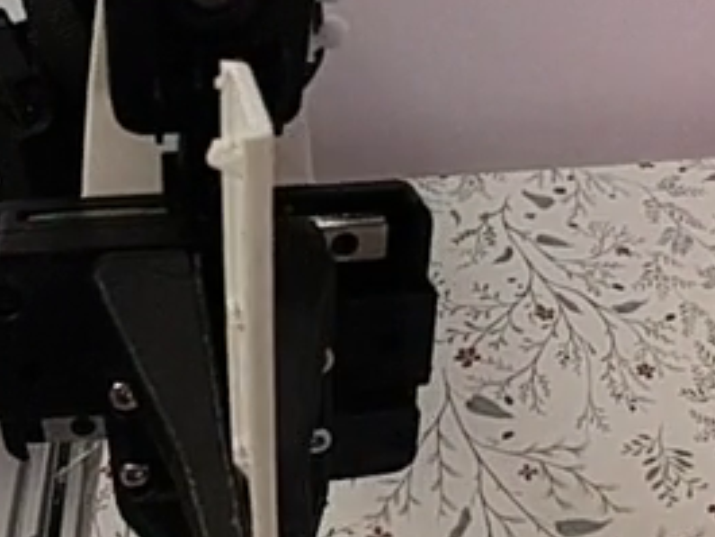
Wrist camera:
Which of the point at (160,168) and the point at (557,58) is the camera farther from?
point at (557,58)
What depth would a depth sensor at the camera report for the point at (346,362)? [m]
0.21
What's the camera depth reading for the point at (632,411)? [m]
0.60
Work out which of the point at (114,85) and the point at (446,192) is closer to the camera.
point at (114,85)
